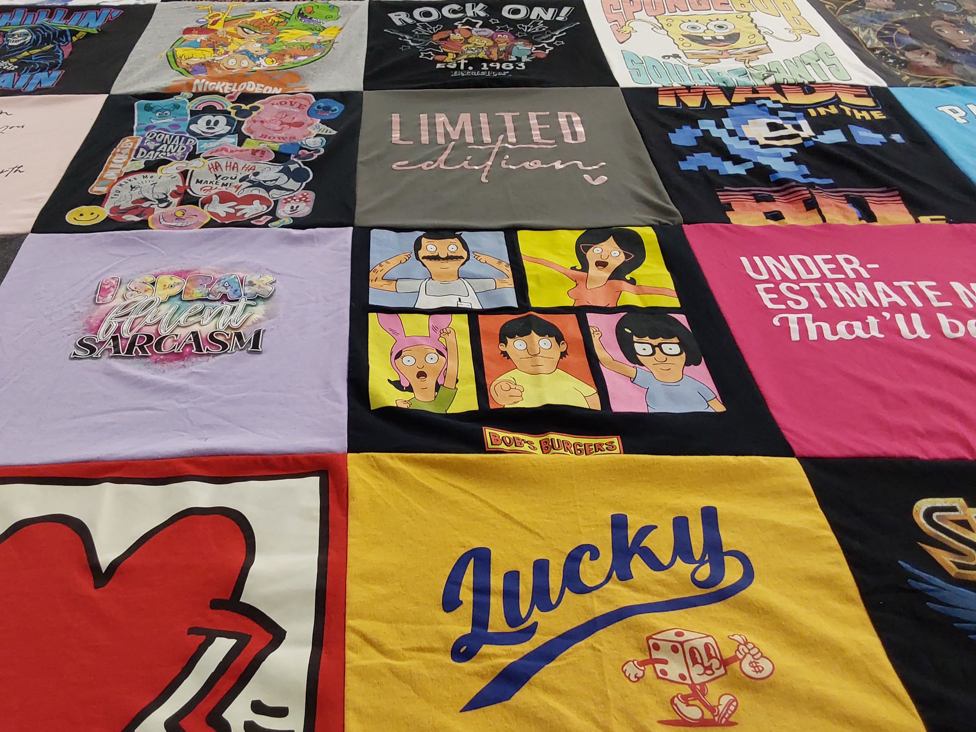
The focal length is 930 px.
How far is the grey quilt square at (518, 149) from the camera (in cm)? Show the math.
Endpoints: (355, 206), (676, 208)
True span ≈ 41.1 cm
Span in pixels = √((676 - 355)² + (208 - 206)²) = 321 px
Depth = focal length · true span / span in pixels = 930 · 41.1 / 321 = 119.1 cm
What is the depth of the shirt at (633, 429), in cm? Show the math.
Endpoints: (349, 448), (792, 448)
True span ≈ 43.5 cm
Span in pixels = 792 - 349 = 443 px
Depth = focal length · true span / span in pixels = 930 · 43.5 / 443 = 91.3 cm
